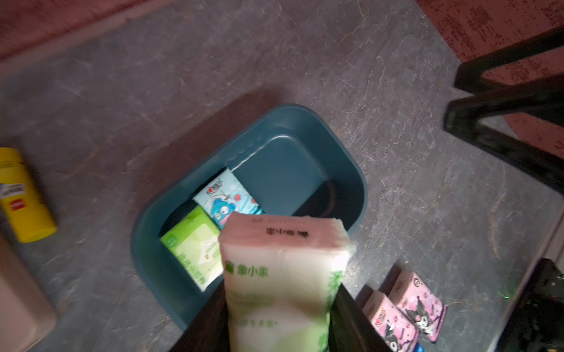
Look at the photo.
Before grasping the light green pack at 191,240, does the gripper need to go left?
Yes.
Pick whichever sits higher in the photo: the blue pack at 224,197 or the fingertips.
The blue pack at 224,197.
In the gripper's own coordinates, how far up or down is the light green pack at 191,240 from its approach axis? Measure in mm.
Down: 71 mm.
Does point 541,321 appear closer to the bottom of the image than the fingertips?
Yes.
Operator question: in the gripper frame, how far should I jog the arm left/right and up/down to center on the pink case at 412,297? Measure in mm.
Right: 184 mm and down: 178 mm.
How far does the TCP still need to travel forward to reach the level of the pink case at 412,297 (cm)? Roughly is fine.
Around 11 cm.
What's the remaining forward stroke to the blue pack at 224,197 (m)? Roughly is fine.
Around 0.14 m.
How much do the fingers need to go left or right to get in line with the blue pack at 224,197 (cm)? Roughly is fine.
Left: 7 cm.
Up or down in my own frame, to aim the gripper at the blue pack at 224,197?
Down.
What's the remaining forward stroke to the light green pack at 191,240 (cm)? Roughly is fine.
Around 10 cm.
